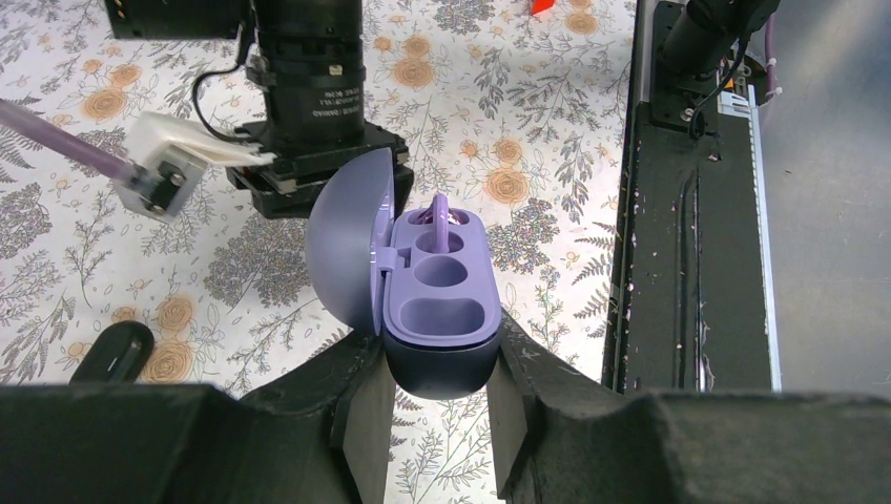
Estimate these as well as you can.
The purple charging case @ <407, 291> sits eleven centimetres from the camera.
The breadth of the purple charging case @ <407, 291> is about six centimetres.
